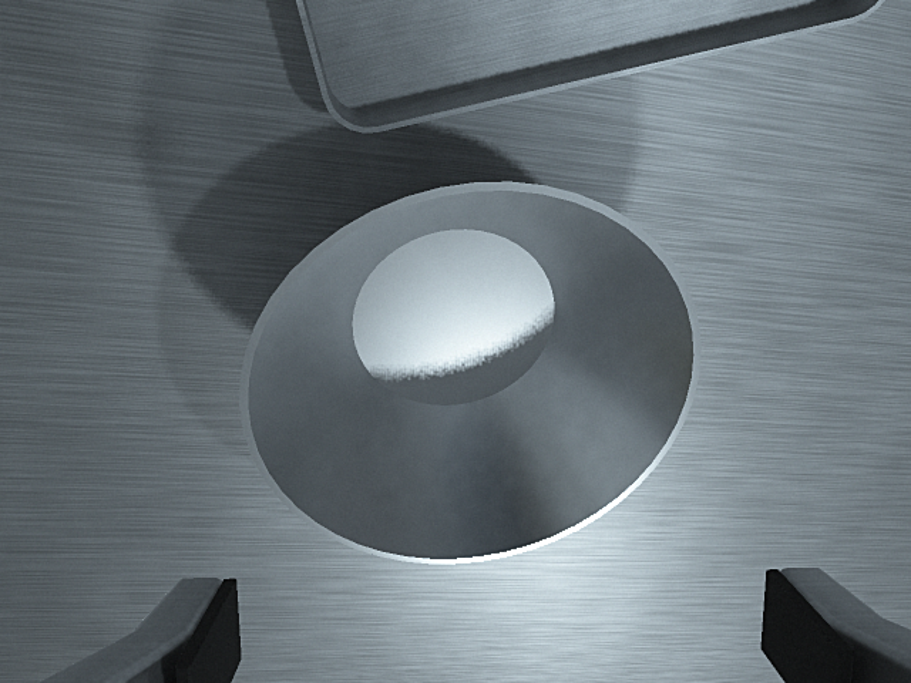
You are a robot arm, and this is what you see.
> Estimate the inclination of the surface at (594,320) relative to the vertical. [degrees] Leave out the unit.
35
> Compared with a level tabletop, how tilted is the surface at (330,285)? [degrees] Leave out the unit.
55
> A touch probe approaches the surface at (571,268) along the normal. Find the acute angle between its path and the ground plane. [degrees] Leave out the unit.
36
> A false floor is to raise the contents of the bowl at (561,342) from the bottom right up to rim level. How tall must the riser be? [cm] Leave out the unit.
6.2
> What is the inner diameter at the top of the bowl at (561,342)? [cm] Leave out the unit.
17.7
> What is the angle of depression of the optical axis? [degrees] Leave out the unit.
56
